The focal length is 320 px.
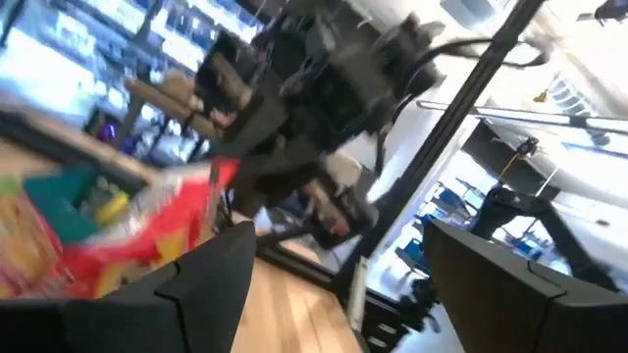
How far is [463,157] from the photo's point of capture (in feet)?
16.44

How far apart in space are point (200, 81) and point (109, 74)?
4.54 meters

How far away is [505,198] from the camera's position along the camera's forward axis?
729 mm

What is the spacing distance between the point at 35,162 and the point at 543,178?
620.1cm

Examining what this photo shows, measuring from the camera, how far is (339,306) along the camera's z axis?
0.68 m

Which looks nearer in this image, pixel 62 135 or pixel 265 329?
pixel 265 329

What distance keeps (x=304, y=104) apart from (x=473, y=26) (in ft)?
10.63

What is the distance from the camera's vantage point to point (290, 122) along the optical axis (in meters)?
0.24

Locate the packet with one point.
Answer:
[147, 235]

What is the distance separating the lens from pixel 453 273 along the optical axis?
89 millimetres

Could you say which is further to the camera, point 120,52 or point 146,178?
point 120,52

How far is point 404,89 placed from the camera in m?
0.27

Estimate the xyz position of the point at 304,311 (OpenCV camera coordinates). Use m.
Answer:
(-0.021, 0.240, 0.578)

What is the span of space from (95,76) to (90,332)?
483.0 centimetres

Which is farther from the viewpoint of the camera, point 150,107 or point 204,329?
point 150,107

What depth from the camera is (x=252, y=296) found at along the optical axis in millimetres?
525

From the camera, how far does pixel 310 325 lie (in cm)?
54.6

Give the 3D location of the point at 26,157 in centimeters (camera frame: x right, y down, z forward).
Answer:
(-46.3, -3.6, 50.4)
